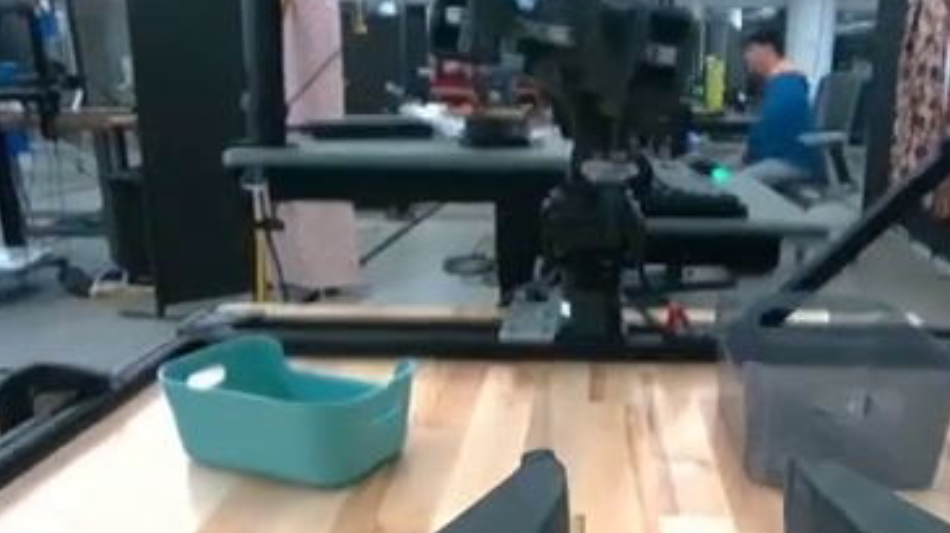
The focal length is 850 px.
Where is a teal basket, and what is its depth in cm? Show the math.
Pixel: (274, 422)
Endpoints: (164, 390), (406, 430)
Size in the image = √((406 - 164)² + (430 - 390)²) = 245 px
Actual size ≈ 15.2 cm
Depth = focal length · actual size / size in the image = 850 · 15.2 / 245 = 52.7 cm
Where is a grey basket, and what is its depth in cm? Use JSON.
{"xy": [836, 380], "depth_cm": 50.9}
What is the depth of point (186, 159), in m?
3.528
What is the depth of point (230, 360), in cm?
60.5
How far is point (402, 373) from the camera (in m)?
0.570
